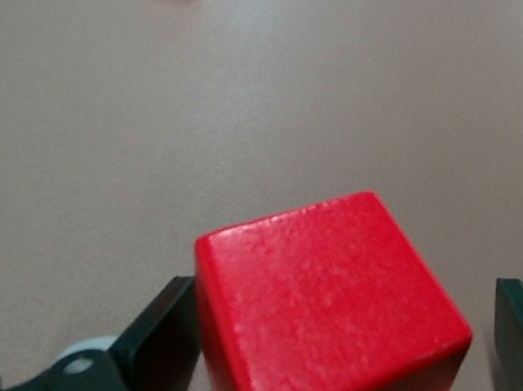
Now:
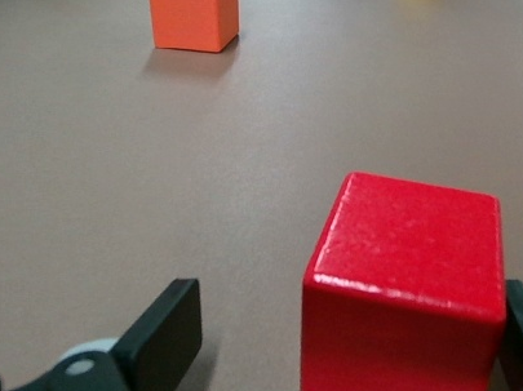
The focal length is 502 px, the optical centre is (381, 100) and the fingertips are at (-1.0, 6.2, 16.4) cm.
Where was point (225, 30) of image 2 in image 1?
out of view
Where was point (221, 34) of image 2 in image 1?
out of view
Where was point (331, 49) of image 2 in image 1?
out of view
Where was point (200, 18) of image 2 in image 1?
out of view
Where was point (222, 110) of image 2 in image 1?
[194, 30]
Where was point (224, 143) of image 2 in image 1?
[194, 62]
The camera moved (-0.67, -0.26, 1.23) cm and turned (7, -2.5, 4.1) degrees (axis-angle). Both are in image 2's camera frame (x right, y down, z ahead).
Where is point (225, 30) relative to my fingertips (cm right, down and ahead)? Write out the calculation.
Same point in image 1: out of view, so can't triangulate
Depth ~ 37.2 cm
Right of the camera = (x - centre x) * depth / focal length = (225 - 381) * 37.2 / 502 = -11.6 cm
Down from the camera = (y - centre y) * depth / focal length = (30 - 100) * 37.2 / 502 = -5.2 cm
Offset = (right, down, depth) - fingertips = (-11.6, -5.2, 37.2) - (-1.0, 6.2, 16.4) = (-10.6, -11.4, 20.8) cm
Between the fingers? no
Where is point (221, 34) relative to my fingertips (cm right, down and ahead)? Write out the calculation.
Same point in image 1: out of view, so can't triangulate
Depth ~ 36.4 cm
Right of the camera = (x - centre x) * depth / focal length = (221 - 381) * 36.4 / 502 = -11.6 cm
Down from the camera = (y - centre y) * depth / focal length = (34 - 100) * 36.4 / 502 = -4.8 cm
Offset = (right, down, depth) - fingertips = (-11.6, -4.8, 36.4) - (-1.0, 6.2, 16.4) = (-10.6, -11.0, 20.0) cm
Between the fingers? no
